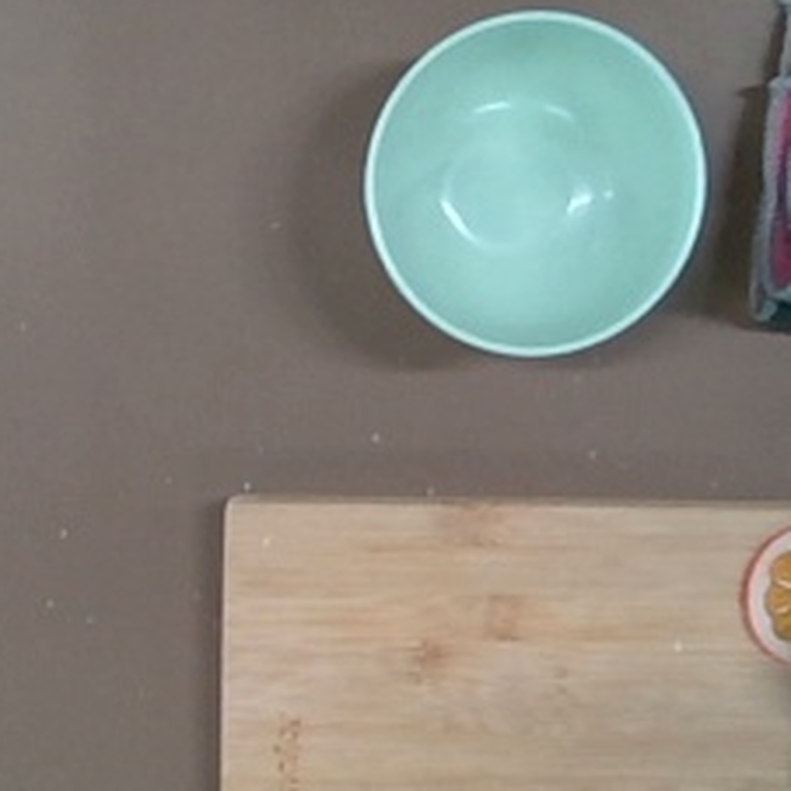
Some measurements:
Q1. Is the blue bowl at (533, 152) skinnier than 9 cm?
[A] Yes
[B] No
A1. [B] No

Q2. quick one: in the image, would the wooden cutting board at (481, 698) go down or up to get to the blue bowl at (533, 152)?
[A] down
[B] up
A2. [B] up

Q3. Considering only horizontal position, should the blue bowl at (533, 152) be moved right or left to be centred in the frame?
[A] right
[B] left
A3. [B] left

